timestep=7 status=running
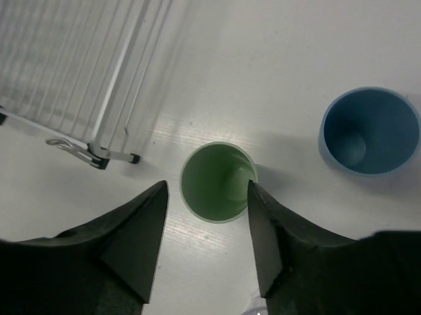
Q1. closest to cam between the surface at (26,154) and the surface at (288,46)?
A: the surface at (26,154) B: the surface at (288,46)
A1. B

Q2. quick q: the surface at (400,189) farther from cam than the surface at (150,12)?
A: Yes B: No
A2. B

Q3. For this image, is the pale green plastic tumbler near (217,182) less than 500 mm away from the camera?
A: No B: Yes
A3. B

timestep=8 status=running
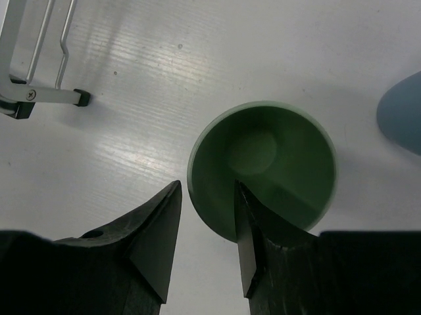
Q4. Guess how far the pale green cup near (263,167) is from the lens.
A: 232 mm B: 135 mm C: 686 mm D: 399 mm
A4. A

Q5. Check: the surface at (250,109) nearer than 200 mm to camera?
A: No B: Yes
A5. B

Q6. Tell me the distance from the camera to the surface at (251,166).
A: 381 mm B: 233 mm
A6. B

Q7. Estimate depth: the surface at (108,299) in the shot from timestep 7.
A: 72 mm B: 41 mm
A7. A

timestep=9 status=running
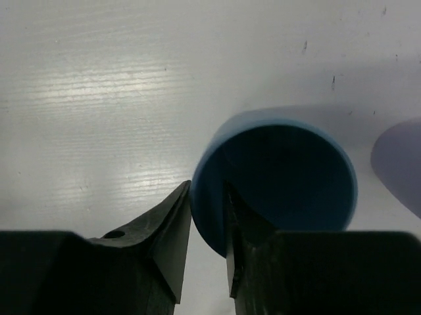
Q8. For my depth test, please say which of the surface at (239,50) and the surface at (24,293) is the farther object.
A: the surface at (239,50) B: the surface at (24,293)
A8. A

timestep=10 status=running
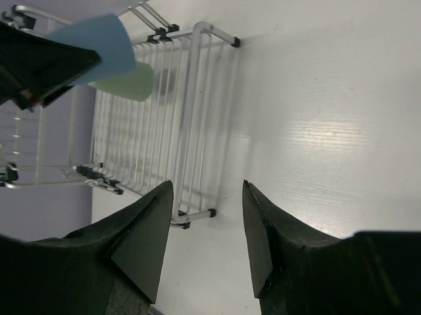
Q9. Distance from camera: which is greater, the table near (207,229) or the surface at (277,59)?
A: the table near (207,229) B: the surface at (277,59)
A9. A

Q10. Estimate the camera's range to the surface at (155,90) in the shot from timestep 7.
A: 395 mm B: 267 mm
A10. A

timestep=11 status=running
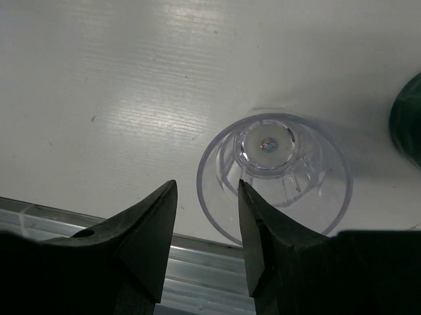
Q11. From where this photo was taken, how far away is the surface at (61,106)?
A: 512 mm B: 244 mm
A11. B

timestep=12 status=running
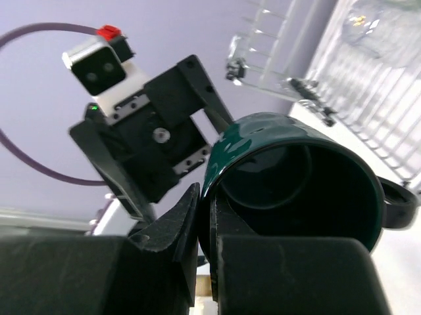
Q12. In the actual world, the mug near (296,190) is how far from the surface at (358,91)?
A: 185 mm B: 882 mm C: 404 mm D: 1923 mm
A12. C

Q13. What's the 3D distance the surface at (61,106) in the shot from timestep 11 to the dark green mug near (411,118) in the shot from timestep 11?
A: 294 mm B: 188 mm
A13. A

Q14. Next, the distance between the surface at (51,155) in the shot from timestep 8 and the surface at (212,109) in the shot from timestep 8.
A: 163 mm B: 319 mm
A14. A

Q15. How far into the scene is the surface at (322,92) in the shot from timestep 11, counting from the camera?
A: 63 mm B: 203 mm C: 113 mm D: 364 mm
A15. B

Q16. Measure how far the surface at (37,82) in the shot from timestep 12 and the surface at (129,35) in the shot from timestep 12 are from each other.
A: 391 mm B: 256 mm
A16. B

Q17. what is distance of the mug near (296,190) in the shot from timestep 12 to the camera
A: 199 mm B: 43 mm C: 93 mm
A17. A

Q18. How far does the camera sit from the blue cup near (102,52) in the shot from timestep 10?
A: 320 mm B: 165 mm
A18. A

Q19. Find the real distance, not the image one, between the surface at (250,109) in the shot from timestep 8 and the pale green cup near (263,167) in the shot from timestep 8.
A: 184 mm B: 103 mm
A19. B

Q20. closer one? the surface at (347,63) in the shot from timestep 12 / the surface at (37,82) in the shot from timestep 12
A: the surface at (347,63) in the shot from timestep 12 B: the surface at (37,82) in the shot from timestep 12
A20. A

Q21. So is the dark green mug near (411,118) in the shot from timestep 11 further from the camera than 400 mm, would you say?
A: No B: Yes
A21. A

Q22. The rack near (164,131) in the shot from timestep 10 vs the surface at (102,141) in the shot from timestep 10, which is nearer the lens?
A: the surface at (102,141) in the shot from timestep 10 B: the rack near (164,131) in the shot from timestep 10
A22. B

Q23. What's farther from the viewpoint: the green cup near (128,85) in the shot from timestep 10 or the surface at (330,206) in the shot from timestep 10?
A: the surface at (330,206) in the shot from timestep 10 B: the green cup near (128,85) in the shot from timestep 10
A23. B

